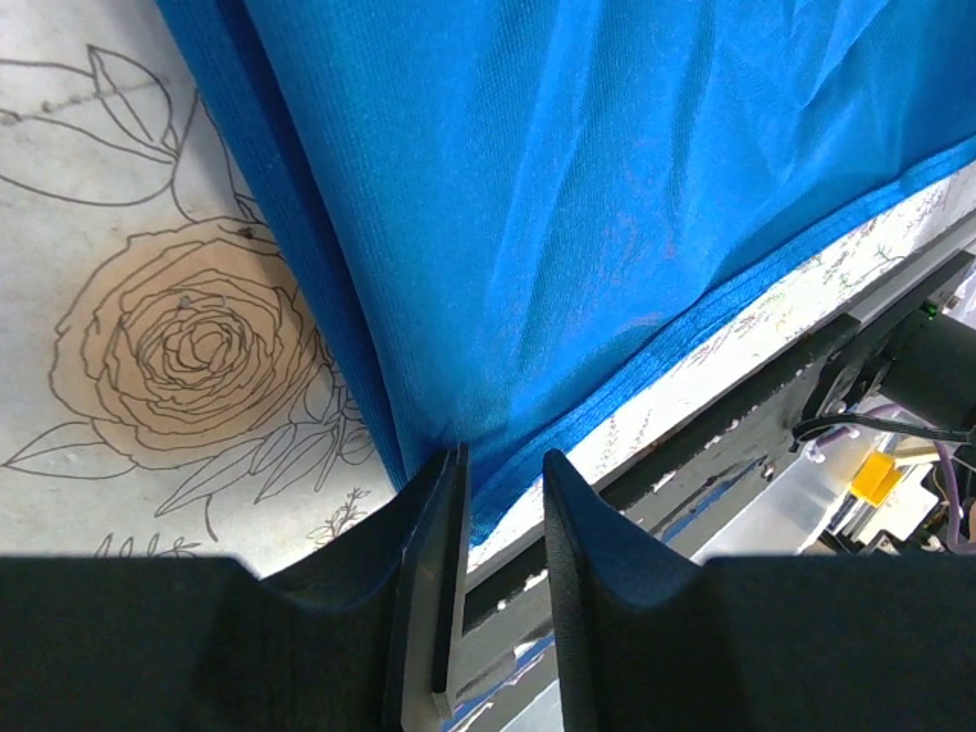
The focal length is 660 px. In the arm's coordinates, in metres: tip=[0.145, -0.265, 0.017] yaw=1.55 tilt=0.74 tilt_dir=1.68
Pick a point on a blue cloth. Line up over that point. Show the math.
Blue cloth: at (548, 174)
Where the gripper would land: (482, 440)
Gap right in the image ≈ 0.019 m
Gap up in the image ≈ 0.059 m
Image right, in the arm's axes = (cos(yaw), sin(yaw)) = (cos(1.55), sin(1.55)) = (0.021, 1.000)
Image up, in the arm's axes = (-sin(yaw), cos(yaw)) = (-1.000, 0.021)
Move = gap right · image right + gap up · image up = 0.019 · (0.021, 1.000) + 0.059 · (-1.000, 0.021) = (-0.059, 0.020) m
New position = tip + move = (0.145, -0.265) + (-0.059, 0.020) = (0.086, -0.245) m
Length of the move = √((-0.059)² + 0.020²) = 0.062 m
Lined up to begin with (within 0.02 m)? 0.062 ≥ 0.02, so no
